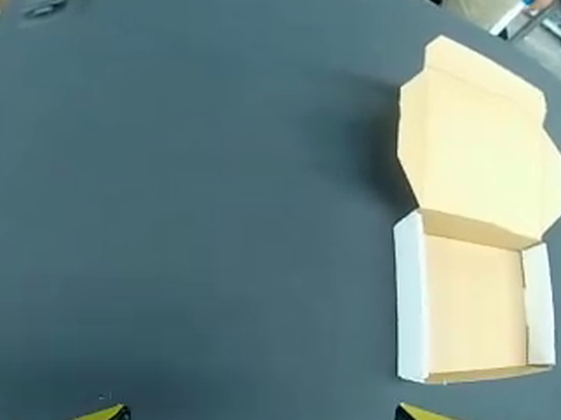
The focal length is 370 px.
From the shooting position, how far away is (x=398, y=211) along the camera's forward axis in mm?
354

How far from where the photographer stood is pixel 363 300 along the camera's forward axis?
312 mm

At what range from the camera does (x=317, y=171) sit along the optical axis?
34.6 centimetres

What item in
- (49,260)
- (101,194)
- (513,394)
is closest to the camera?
(49,260)

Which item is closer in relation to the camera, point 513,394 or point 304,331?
point 304,331

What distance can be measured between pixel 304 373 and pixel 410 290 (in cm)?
11.7

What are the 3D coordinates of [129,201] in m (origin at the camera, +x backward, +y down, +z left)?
(-0.293, -0.011, 0.126)

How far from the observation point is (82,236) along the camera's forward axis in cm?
27.3

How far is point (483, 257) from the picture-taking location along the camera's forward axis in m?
0.367

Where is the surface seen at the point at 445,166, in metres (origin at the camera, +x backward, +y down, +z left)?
(-0.317, -0.046, -0.152)

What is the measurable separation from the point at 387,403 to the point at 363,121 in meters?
0.285

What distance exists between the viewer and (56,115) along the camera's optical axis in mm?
306

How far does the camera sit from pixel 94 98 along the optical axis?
0.321 meters

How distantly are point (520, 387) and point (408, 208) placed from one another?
0.830 feet

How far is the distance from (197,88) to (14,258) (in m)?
0.234

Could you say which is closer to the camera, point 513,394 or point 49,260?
point 49,260

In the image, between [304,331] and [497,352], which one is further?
[497,352]

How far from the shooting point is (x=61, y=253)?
0.863 ft

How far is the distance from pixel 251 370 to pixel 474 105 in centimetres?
33.2

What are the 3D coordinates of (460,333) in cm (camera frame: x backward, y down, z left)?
(-32.7, 11.7, -18.6)

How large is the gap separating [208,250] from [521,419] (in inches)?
15.94

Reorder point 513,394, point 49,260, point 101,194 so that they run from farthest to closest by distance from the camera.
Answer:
point 513,394, point 101,194, point 49,260

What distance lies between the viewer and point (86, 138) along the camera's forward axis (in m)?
0.304
